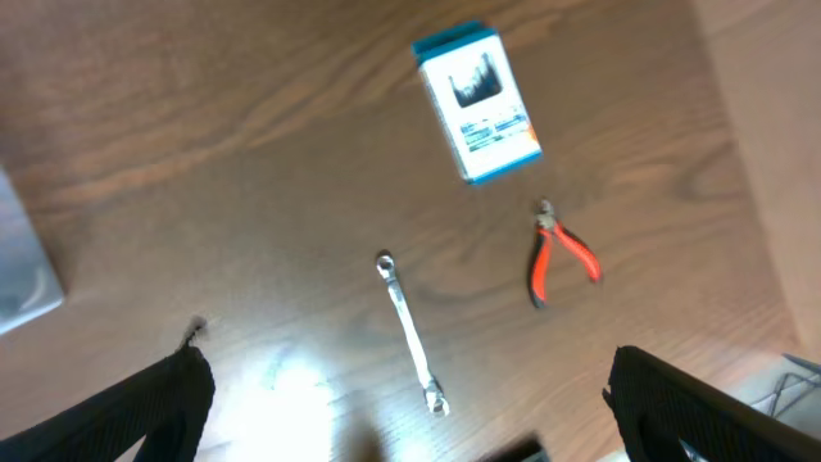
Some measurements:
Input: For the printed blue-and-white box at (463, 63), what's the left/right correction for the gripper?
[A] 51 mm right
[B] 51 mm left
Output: [A]
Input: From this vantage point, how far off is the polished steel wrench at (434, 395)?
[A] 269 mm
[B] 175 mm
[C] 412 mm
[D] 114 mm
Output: [C]
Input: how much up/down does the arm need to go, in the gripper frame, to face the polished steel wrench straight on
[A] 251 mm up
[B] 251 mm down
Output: [B]
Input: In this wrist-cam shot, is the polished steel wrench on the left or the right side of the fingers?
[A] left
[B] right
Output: [B]
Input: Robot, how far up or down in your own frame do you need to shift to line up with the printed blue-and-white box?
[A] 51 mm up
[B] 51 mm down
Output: [A]
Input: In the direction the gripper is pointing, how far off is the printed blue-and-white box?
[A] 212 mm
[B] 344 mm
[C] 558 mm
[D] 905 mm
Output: [B]
